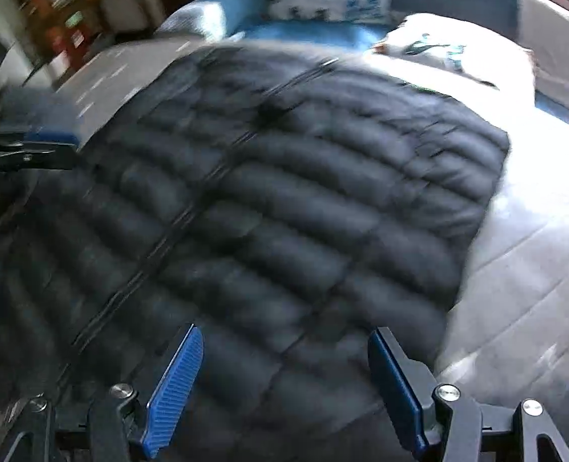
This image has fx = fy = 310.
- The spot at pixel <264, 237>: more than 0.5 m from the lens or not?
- nope
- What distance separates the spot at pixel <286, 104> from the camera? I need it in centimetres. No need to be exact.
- That's 30 cm.
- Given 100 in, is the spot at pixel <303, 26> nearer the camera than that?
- yep
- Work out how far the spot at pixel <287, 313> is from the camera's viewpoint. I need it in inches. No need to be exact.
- It's roughly 8 in from the lens.
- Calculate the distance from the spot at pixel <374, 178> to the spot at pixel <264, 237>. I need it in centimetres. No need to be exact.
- Roughly 10 cm.
